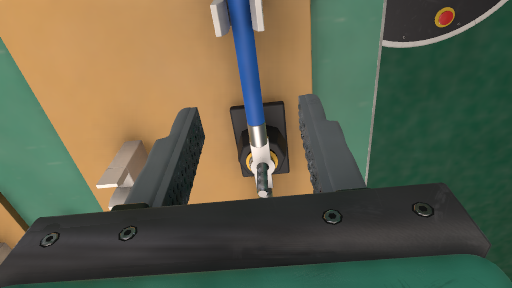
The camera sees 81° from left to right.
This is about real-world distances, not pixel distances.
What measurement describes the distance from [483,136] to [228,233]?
1.552 metres

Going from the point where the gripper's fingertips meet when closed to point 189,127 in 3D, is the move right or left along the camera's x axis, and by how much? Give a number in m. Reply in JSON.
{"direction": "left", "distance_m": 0.028}

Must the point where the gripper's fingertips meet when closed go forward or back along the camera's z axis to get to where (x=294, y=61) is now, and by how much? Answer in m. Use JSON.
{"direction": "forward", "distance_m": 0.059}

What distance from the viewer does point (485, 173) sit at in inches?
54.88

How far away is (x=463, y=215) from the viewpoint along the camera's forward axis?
67 millimetres

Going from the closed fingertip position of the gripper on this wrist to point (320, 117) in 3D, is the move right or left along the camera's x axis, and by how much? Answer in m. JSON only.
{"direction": "right", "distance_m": 0.032}

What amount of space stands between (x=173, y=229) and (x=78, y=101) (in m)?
0.216

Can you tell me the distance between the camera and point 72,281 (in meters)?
0.067

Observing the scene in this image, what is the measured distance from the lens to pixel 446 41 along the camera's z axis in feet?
3.463

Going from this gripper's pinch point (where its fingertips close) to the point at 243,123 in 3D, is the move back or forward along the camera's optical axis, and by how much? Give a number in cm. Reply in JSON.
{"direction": "forward", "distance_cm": 8.1}

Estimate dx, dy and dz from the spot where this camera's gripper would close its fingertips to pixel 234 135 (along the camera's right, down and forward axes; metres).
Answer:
(-0.015, 0.008, 0.090)

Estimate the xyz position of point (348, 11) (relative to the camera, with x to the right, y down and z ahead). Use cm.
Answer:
(6.5, -9.3, 21.1)

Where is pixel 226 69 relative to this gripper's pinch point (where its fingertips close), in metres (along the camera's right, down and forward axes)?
(-0.019, -0.041, 0.063)

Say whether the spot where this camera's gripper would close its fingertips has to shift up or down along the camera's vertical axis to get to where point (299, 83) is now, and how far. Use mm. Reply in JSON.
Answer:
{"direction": "up", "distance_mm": 32}

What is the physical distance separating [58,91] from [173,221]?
0.219 m

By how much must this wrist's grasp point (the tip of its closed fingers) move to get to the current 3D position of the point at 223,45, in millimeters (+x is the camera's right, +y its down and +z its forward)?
(-20, -56, 53)

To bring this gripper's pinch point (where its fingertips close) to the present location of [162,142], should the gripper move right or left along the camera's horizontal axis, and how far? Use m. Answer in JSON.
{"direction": "left", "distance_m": 0.038}

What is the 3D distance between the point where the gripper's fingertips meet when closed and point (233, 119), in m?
0.081

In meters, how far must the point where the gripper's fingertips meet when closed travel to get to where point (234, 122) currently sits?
0.082

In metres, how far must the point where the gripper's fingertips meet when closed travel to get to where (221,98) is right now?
0.083
